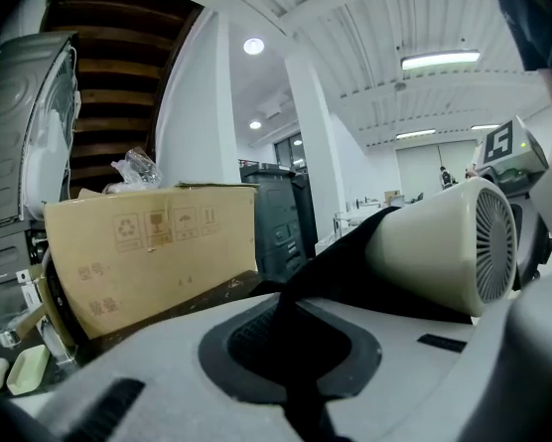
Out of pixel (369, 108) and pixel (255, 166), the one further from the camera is pixel (369, 108).
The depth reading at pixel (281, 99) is 3.41 m.
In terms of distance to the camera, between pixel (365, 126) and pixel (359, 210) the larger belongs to pixel (365, 126).
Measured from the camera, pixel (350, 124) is 2.98 m away.
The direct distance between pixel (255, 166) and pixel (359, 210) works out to 1.94 m.
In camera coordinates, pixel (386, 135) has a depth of 3.47 m.
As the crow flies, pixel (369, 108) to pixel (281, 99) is 2.29 m.
